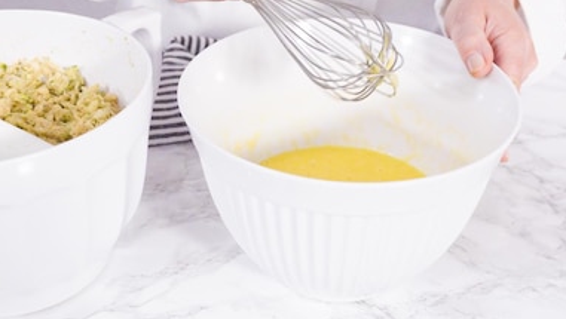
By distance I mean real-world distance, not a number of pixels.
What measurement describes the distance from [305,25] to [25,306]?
1.02ft

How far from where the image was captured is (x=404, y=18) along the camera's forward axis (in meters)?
0.98

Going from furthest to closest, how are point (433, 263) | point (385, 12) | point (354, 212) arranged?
point (385, 12) > point (433, 263) > point (354, 212)

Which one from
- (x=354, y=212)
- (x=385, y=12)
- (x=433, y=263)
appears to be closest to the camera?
(x=354, y=212)

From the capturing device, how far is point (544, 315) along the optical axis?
634mm

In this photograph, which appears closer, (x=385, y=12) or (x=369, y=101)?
(x=369, y=101)

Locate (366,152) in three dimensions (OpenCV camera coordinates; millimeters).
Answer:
(69, -6, 710)

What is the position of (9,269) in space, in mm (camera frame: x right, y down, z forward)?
(-182, 73, 572)

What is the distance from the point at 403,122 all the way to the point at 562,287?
187mm

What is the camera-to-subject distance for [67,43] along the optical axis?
0.70 meters

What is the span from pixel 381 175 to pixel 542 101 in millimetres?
324

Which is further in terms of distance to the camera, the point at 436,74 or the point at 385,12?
the point at 385,12

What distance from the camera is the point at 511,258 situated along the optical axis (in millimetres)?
691

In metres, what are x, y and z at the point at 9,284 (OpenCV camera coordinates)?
(-0.19, 0.08, 0.58)

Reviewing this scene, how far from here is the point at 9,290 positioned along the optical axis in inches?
23.2

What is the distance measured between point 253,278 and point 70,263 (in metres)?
0.14

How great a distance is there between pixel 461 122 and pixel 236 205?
0.22 metres

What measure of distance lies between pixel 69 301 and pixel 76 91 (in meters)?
0.17

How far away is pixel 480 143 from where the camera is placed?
2.22 feet

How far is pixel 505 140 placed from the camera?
0.58m

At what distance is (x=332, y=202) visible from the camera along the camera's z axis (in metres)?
0.54

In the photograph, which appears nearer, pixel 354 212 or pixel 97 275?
pixel 354 212

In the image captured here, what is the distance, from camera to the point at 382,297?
651mm
